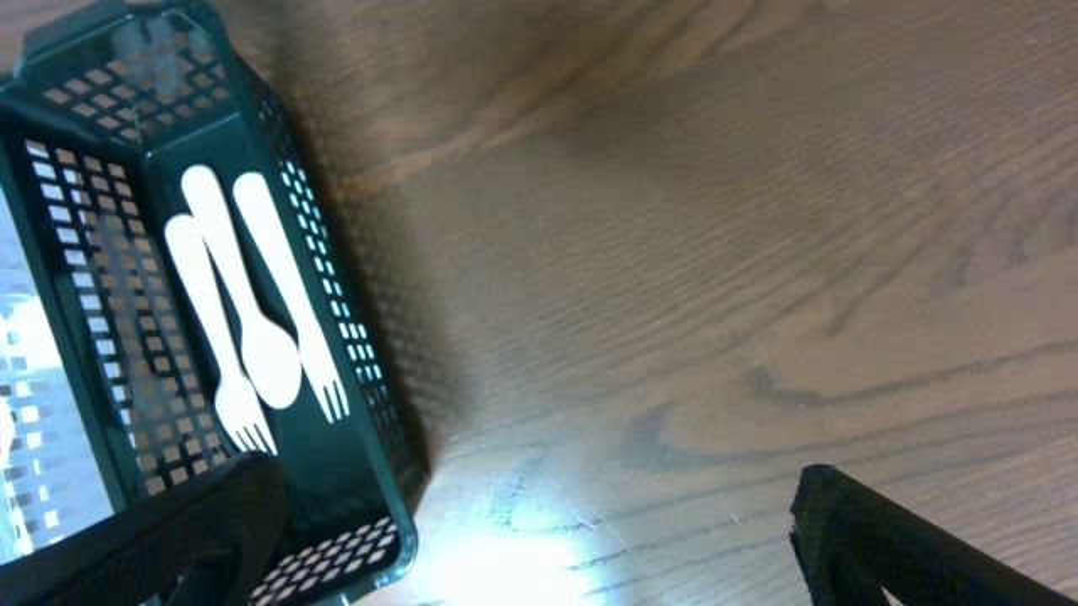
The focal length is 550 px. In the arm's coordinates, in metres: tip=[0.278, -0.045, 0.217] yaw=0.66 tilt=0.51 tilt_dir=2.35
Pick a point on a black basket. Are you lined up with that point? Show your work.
Black basket: at (137, 101)
Where the gripper would land: (562, 389)
Offset right in the image ≈ -0.237 m
Offset up in the image ≈ 0.161 m
Image right, in the arm's axes = (cos(yaw), sin(yaw)) = (cos(0.66), sin(0.66)) = (0.790, 0.613)
Image up, in the arm's axes = (-sin(yaw), cos(yaw)) = (-0.613, 0.790)
Move = offset right × image right + offset up × image up = -0.237 × (0.790, 0.613) + 0.161 × (-0.613, 0.790) = (-0.286, -0.018) m
Goal = tip + move = (0.278, -0.045) + (-0.286, -0.018) = (-0.008, -0.063) m
Length of the move = √((-0.286)² + (-0.018)²) = 0.287 m
Lined up (within 0.02 m)? 0.287 ≥ 0.02, so no
